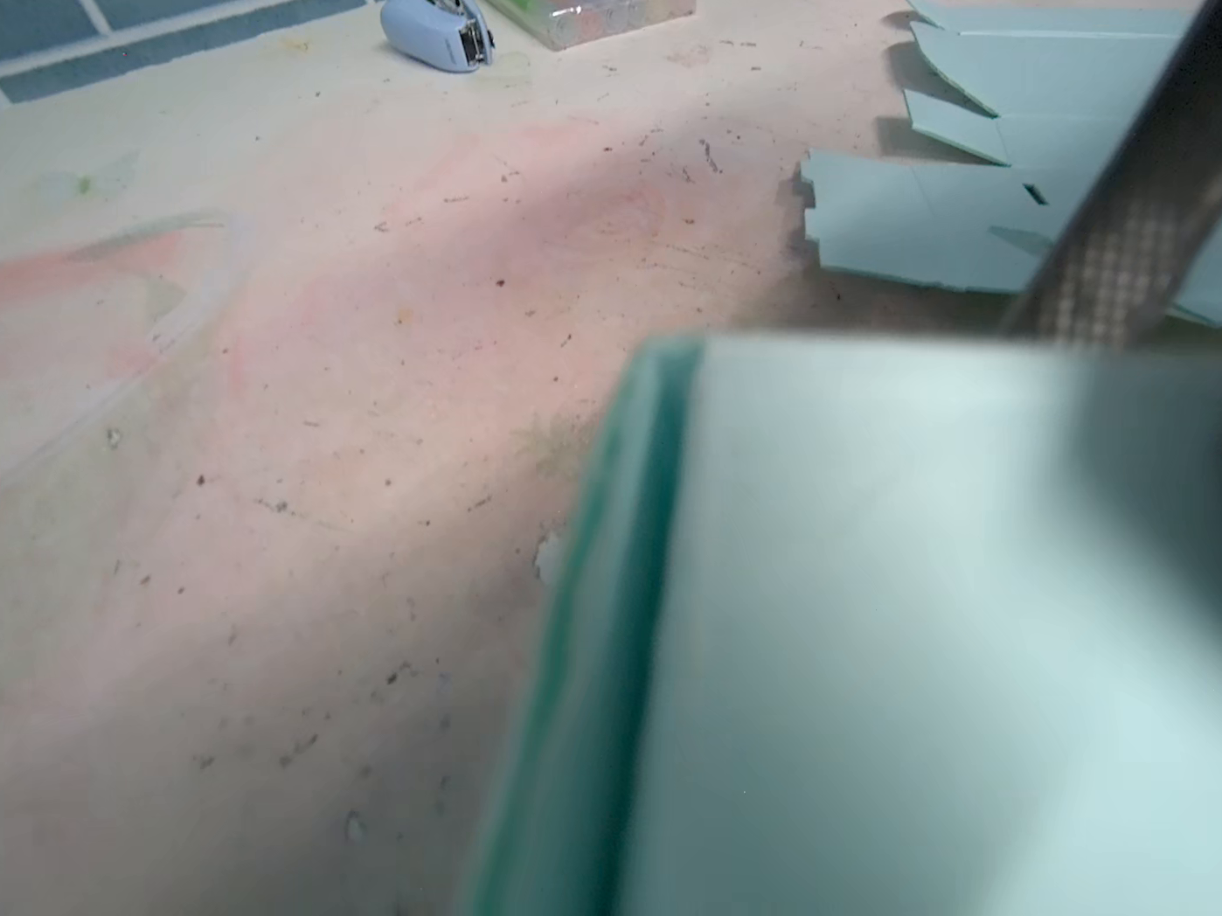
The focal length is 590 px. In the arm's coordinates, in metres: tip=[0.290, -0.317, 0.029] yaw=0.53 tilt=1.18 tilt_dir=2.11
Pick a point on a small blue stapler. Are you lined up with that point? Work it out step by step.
Small blue stapler: pixel (438, 29)
Where the gripper would land, going straight down: (676, 812)
Gap right in the picture ≈ -0.122 m
Gap up in the picture ≈ 0.329 m
Picture right, in the arm's axes = (cos(yaw), sin(yaw)) = (cos(0.53), sin(0.53)) = (0.863, 0.506)
Picture up, in the arm's axes = (-sin(yaw), cos(yaw)) = (-0.506, 0.863)
Move = gap right * picture right + gap up * picture up = -0.122 * (0.863, 0.506) + 0.329 * (-0.506, 0.863) = (-0.272, 0.222) m
Target = tip + move = (0.290, -0.317) + (-0.272, 0.222) = (0.018, -0.095) m
Length of the move = sqrt((-0.272)^2 + 0.222^2) = 0.351 m
Lined up (within 0.02 m)? 0.351 >= 0.02, so no
